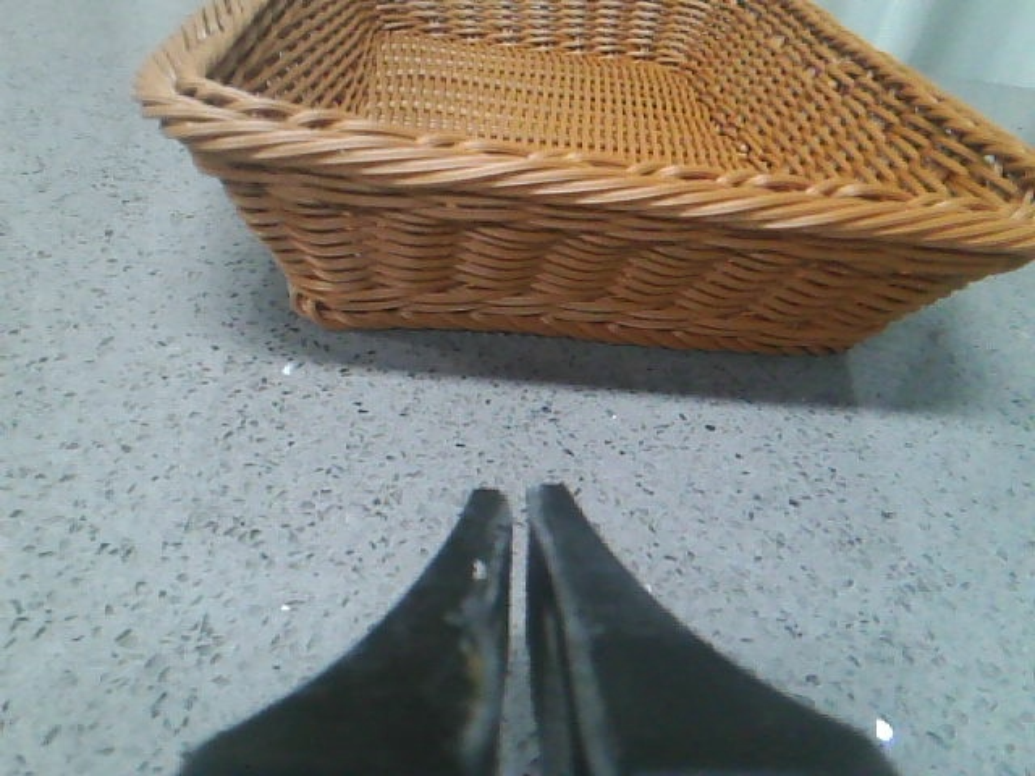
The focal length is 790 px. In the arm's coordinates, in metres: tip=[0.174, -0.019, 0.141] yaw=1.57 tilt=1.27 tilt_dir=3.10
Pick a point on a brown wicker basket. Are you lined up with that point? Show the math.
Brown wicker basket: at (676, 173)
Spot straight below the gripper: (472, 723)
Gap right in the picture ≈ 0.033 m
Gap up in the picture ≈ 0.101 m
Picture right, in the arm's axes = (cos(yaw), sin(yaw)) = (cos(1.57), sin(1.57)) = (0.001, 1.000)
Picture up, in the arm's axes = (-sin(yaw), cos(yaw)) = (-1.000, 0.001)
Move = gap right * picture right + gap up * picture up = 0.033 * (0.001, 1.000) + 0.101 * (-1.000, 0.001) = (-0.101, 0.033) m
New position = tip + move = (0.174, -0.019) + (-0.101, 0.033) = (0.073, 0.014) m
Length of the move = sqrt((-0.101)^2 + 0.033^2) = 0.106 m
Lined up (within 0.02 m)? 0.106 >= 0.02, so no
